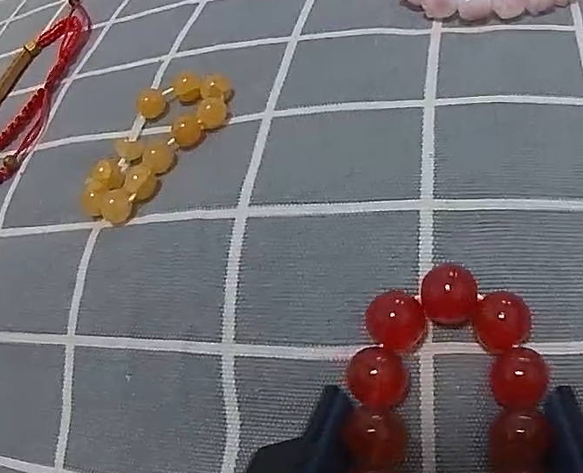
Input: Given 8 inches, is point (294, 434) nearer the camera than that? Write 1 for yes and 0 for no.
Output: 1
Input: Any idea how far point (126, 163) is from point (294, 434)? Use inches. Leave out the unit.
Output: 4.0
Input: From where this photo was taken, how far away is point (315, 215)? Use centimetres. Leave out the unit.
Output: 14.2
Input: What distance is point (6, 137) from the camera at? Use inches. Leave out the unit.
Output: 7.8
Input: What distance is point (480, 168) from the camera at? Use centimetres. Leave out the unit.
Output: 13.6
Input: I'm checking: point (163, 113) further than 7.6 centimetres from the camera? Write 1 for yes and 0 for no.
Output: 1
